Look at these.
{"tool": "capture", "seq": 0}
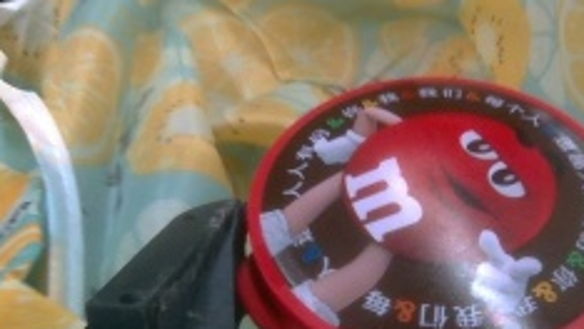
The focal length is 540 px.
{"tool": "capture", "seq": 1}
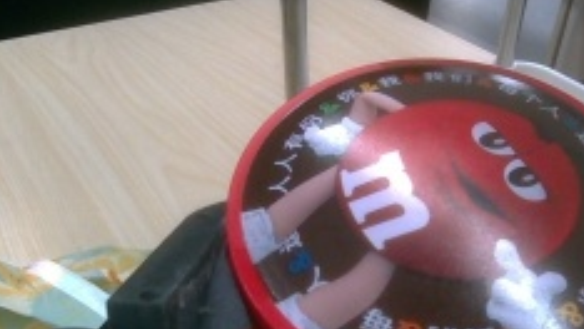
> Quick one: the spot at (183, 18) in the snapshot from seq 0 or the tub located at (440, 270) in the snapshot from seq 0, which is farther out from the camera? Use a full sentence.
Of the pair the tub located at (440, 270) in the snapshot from seq 0 and the spot at (183, 18) in the snapshot from seq 0, the one farther out is the spot at (183, 18) in the snapshot from seq 0.
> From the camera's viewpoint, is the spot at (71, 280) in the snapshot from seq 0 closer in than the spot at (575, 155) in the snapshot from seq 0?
No
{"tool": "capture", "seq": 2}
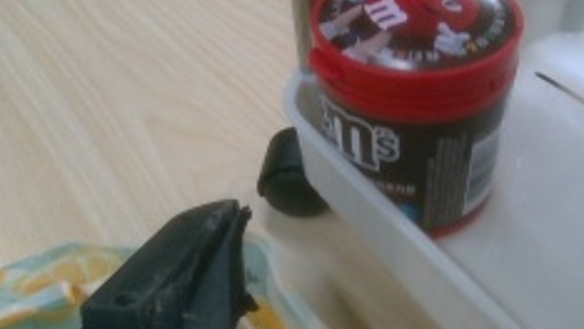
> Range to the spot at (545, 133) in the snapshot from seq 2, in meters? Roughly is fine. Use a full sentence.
The spot at (545, 133) in the snapshot from seq 2 lies at roughly 0.23 metres from the camera.
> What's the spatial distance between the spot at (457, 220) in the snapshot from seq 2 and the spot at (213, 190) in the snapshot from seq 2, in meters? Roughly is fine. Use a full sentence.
Going straight from the spot at (457, 220) in the snapshot from seq 2 to the spot at (213, 190) in the snapshot from seq 2 covers 0.13 metres.
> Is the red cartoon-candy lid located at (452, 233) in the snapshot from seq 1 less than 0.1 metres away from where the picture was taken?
Yes
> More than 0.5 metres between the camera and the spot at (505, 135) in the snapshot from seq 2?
No
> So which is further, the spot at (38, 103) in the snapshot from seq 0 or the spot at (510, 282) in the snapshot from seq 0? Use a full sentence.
Between the spot at (38, 103) in the snapshot from seq 0 and the spot at (510, 282) in the snapshot from seq 0, the more distant from the lens is the spot at (38, 103) in the snapshot from seq 0.
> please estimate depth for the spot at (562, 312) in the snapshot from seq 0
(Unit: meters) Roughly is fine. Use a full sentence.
The photo places the spot at (562, 312) in the snapshot from seq 0 at a depth of 0.07 metres.
